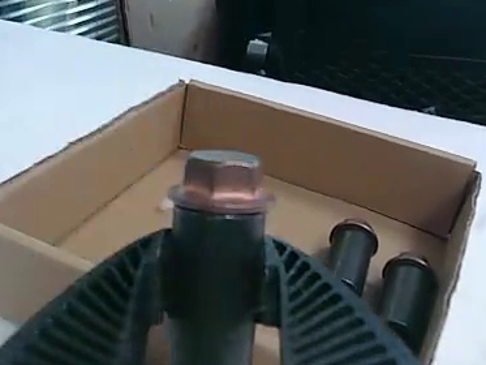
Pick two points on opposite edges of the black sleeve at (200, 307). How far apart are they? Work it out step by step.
Real span ≈ 2.0 cm
Endpoints: (162, 306), (259, 309)
Span in pixels = sqrt((259 - 162)^2 + (309 - 306)^2) = 97 px
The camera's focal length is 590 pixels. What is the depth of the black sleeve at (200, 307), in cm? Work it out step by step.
Depth = focal length * real span / span in pixels = 590 * 2.0 / 97 = 12.2 cm
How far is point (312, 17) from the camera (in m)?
0.71
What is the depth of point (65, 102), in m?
0.40
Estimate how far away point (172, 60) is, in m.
0.49
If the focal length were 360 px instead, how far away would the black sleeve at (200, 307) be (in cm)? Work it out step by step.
Depth = focal length * real span / span in pixels = 360 * 2.0 / 97 = 7.4 cm
